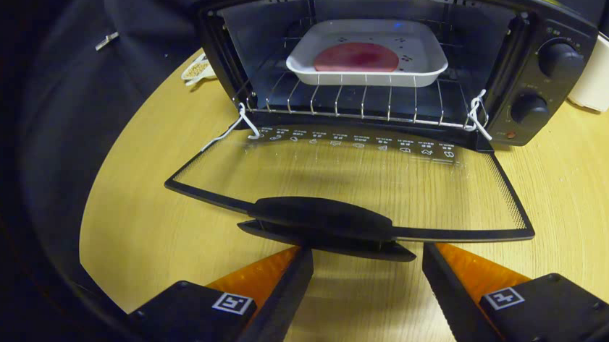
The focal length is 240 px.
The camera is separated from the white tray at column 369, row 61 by 7.5 inches.
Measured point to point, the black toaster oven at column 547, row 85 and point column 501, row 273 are 6.9 inches apart.
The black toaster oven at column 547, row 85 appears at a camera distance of 4.0 inches.
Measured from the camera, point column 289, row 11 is 10.1 inches away.
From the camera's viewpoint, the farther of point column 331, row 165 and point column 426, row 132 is point column 331, row 165.
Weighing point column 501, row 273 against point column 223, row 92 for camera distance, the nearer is point column 501, row 273.
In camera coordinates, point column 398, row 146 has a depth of 8.6 inches.
